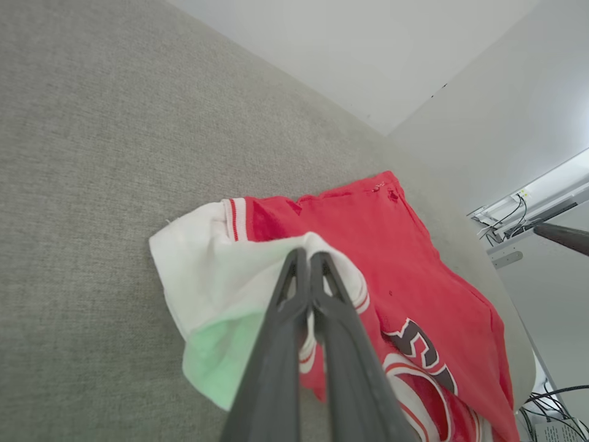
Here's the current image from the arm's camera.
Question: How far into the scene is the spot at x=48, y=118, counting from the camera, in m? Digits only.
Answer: 0.168

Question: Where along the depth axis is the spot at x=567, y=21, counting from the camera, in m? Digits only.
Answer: 0.629

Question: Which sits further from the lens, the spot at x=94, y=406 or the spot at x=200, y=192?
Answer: spot at x=200, y=192

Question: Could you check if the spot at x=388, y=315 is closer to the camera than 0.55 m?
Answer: Yes.

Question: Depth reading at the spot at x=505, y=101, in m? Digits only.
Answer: 0.823

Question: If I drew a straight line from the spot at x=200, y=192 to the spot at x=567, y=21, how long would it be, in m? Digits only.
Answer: 0.930

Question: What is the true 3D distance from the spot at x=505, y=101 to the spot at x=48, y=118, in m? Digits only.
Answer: 1.032

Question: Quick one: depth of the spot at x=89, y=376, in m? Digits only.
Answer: 0.135

